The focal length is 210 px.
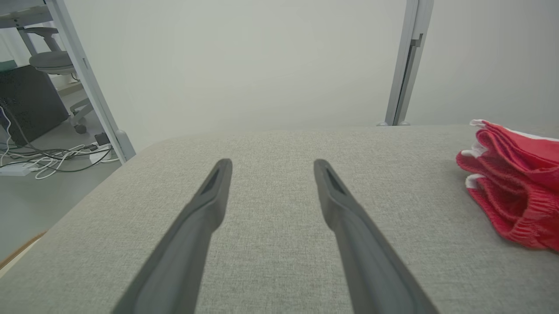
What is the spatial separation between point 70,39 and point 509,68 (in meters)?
1.373

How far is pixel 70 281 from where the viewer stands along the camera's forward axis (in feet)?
0.633

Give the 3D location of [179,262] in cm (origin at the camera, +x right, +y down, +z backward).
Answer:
(-2.8, 3.2, -6.1)

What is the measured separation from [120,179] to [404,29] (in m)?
0.743

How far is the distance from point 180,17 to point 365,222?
0.743 meters

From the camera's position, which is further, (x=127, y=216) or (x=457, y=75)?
(x=457, y=75)

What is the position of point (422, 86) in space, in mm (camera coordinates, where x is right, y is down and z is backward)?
(441, -196, -641)

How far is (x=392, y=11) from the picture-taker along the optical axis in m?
0.547

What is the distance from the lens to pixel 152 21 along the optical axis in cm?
62.1

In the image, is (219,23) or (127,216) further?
(219,23)

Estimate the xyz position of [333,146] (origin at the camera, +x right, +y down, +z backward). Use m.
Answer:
(0.093, -0.007, -0.357)

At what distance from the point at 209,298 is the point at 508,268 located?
0.815 ft

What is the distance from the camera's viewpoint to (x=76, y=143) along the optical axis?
142.5 cm

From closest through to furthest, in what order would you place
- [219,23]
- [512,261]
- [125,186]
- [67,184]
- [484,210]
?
[512,261] → [484,210] → [125,186] → [219,23] → [67,184]

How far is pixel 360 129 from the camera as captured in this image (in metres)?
0.400

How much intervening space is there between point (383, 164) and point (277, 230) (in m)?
0.178

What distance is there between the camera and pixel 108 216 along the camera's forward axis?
10.48 inches

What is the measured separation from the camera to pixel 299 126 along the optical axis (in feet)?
2.469

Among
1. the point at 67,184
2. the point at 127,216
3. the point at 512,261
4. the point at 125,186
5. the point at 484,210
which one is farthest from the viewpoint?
the point at 67,184

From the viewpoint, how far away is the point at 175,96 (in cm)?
74.4

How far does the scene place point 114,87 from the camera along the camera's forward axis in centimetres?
75.1

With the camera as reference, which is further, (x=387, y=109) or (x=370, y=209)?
(x=387, y=109)

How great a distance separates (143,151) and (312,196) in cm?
39.1
